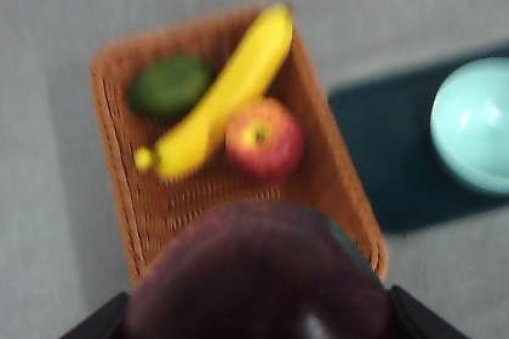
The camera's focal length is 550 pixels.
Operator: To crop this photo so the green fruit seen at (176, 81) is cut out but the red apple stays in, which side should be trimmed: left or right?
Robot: left
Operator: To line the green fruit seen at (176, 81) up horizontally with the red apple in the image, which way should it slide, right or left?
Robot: right
